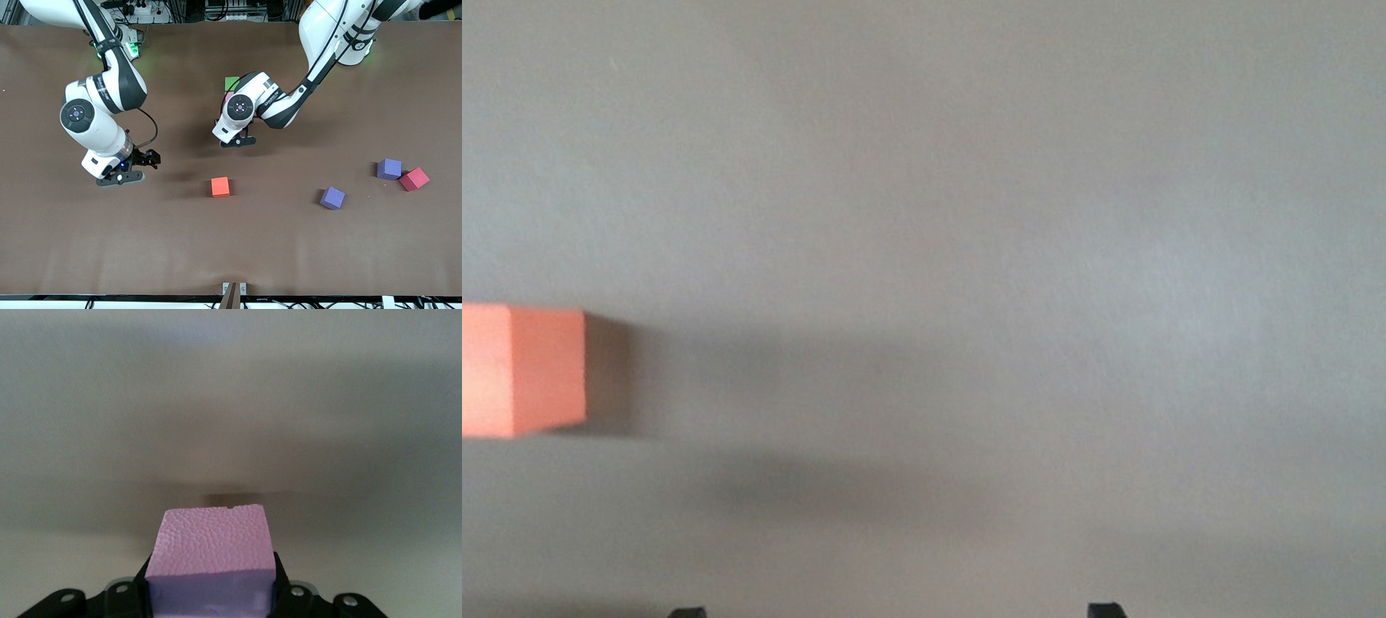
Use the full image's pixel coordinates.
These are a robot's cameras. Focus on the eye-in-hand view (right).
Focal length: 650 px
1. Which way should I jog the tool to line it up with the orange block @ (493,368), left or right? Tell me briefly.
The orange block @ (493,368)? left.
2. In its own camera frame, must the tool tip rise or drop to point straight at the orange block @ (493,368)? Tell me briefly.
Needs to go up.
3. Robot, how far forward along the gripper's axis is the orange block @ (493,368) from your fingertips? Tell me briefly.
About 144 millimetres.
